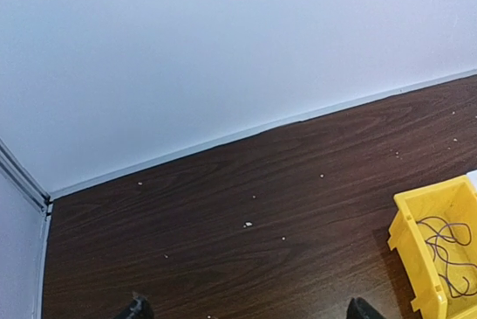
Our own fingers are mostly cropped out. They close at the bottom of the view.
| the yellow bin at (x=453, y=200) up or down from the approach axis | down |
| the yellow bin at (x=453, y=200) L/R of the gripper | right |
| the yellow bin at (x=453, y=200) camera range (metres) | 0.336 |
